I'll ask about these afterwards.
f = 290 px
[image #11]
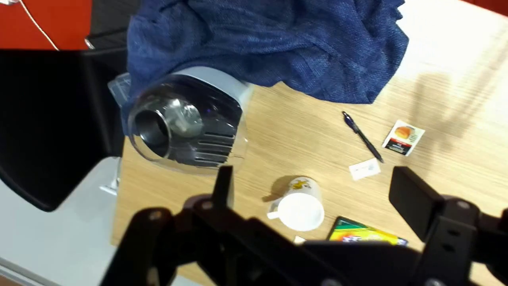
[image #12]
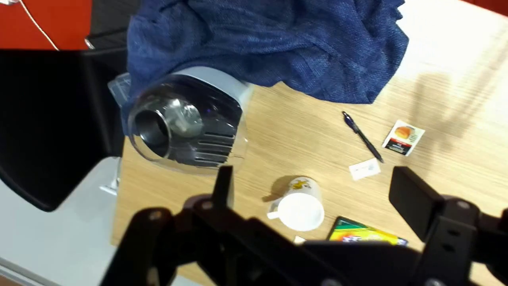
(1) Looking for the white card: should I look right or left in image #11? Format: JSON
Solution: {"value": "right"}
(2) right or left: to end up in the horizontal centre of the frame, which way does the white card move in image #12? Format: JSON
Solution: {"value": "left"}
